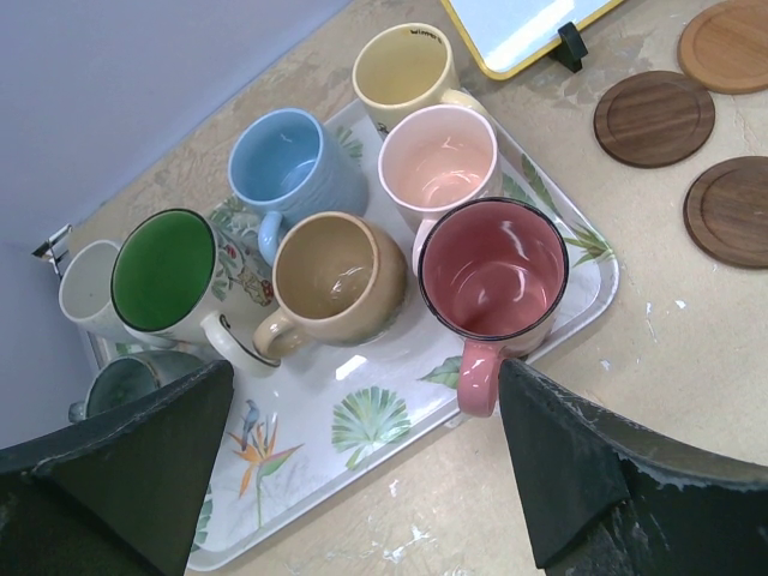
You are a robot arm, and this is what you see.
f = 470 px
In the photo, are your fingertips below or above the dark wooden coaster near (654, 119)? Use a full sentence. In the photo, the fingertips are below the dark wooden coaster near (654, 119).
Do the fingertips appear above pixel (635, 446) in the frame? Yes.
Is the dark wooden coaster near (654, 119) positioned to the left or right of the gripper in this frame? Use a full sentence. With the gripper as reference, the dark wooden coaster near (654, 119) sits to the right.
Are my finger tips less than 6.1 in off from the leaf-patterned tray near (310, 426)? No.
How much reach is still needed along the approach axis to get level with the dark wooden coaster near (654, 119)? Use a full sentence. The forward offset of the dark wooden coaster near (654, 119) from the gripper's fingertips along the approach axis is 281 mm.
